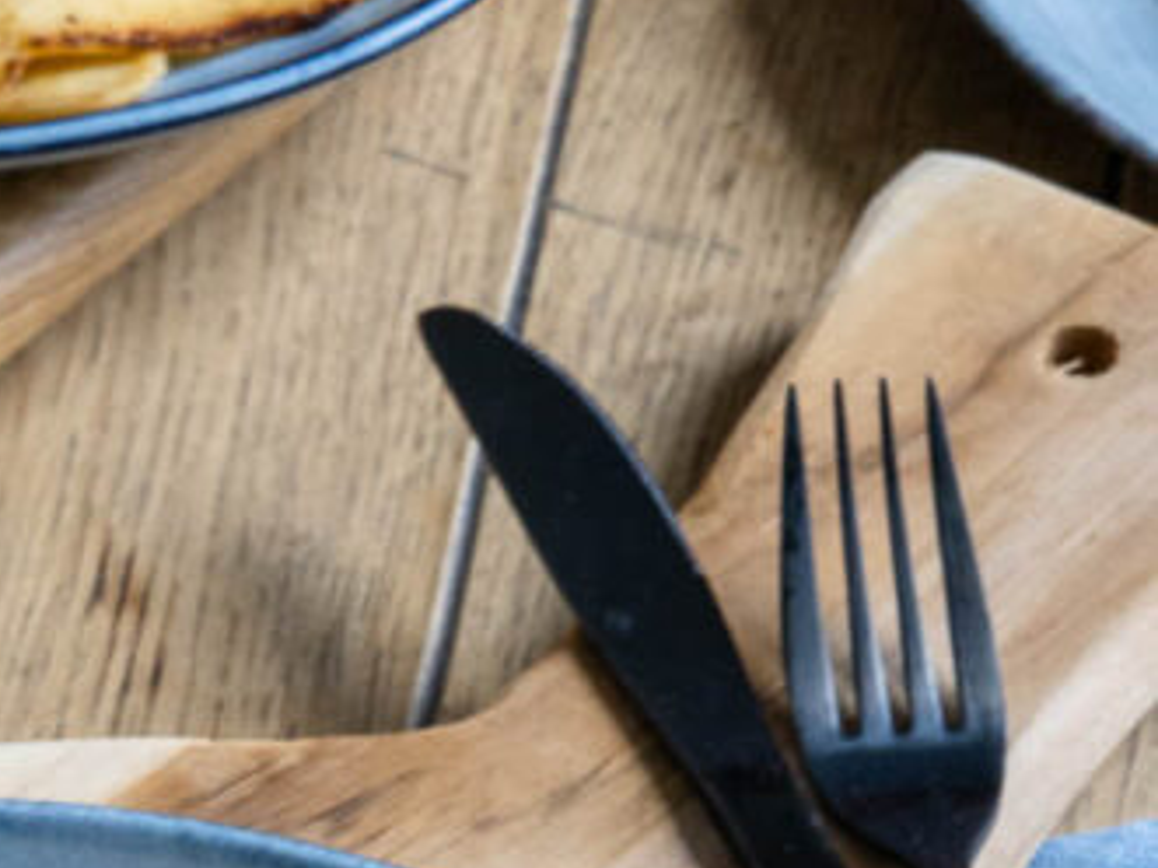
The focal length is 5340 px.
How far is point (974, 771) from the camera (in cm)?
64.9
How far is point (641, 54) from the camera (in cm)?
77.0
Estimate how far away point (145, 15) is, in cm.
69.6
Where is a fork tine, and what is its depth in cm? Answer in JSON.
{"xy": [963, 589], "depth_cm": 66.0}
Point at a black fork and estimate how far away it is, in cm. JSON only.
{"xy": [925, 789], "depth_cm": 64.9}
